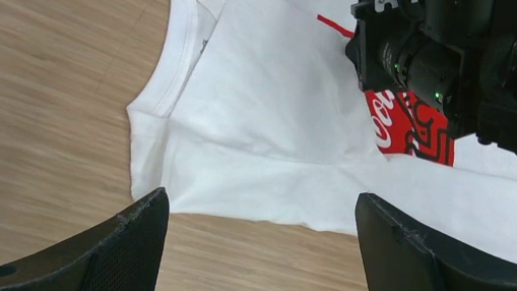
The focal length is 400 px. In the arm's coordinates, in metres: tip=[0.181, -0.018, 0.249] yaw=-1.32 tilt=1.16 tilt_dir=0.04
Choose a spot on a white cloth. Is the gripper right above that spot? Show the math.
White cloth: at (254, 127)
Where the gripper would land: (149, 227)
Error right in the picture ≈ 0.101 m
Error up in the picture ≈ 0.106 m
Picture right, in the arm's axes = (cos(yaw), sin(yaw)) = (cos(-1.32), sin(-1.32)) = (0.248, -0.969)
Picture up, in the arm's axes = (-sin(yaw), cos(yaw)) = (0.969, 0.248)
Move = error right * picture right + error up * picture up = 0.101 * (0.248, -0.969) + 0.106 * (0.969, 0.248) = (0.128, -0.072) m
New position = tip + move = (0.181, -0.018) + (0.128, -0.072) = (0.309, -0.090) m
Length of the move = sqrt(0.128^2 + (-0.072)^2) = 0.147 m
Lined up (within 0.02 m)? 0.147 >= 0.02, so no
